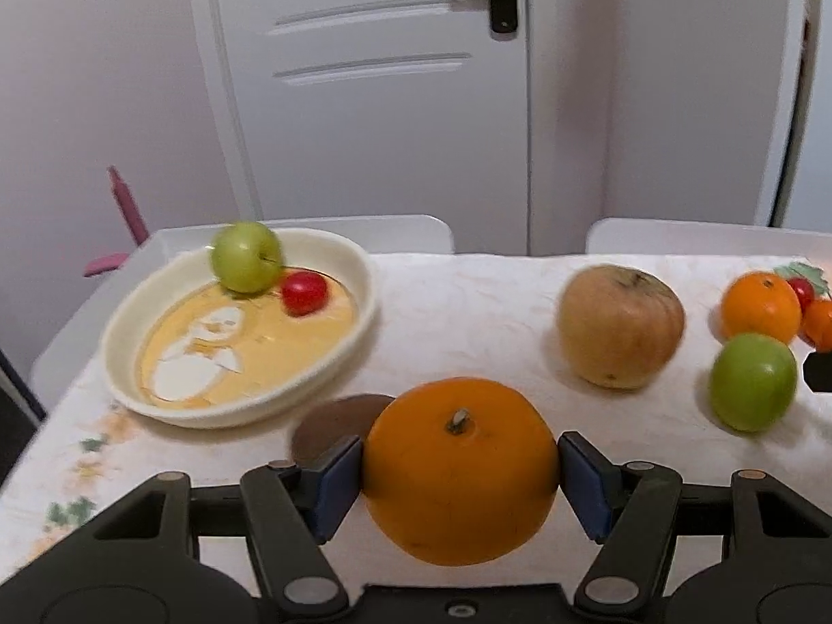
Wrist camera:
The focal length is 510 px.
Is the red cherry tomato small enough across to fit a 0.08 meters opening?
Yes
Who is nearer to the camera, the white door or the red cherry tomato?
The red cherry tomato
Which has the larger depth value, the cream oval dish or the green fruit?
The cream oval dish
Tell me the distance from the viewpoint to the small green apple.
0.347 meters
How far apart are the red cherry tomato at x=304, y=292 and the white door at x=366, y=27 in real space, point to point?
0.995 meters
